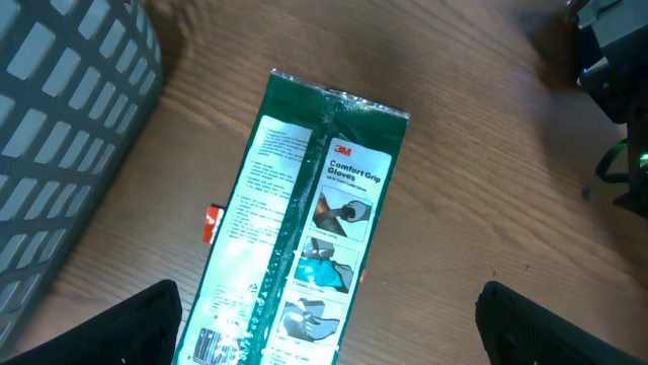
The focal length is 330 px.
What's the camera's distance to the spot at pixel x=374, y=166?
~30.9 centimeters
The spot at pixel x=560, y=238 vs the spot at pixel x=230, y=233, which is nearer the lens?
the spot at pixel x=230, y=233
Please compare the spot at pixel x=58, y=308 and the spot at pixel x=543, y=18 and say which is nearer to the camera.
the spot at pixel x=58, y=308
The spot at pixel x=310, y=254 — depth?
~29.2 centimeters
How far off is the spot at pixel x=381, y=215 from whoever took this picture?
~33.0 centimeters
